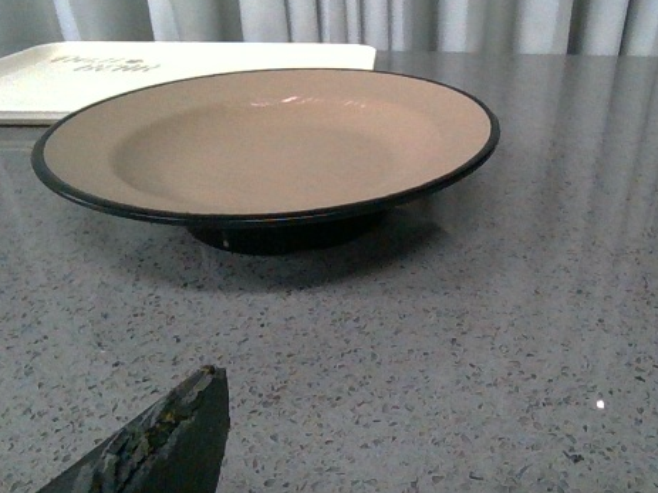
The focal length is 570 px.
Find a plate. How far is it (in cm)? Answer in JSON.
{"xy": [266, 144], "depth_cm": 34.4}
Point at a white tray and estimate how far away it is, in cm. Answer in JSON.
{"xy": [29, 71], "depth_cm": 57.7}
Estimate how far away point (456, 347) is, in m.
0.209
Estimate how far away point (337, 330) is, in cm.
21.7
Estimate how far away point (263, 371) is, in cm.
19.6
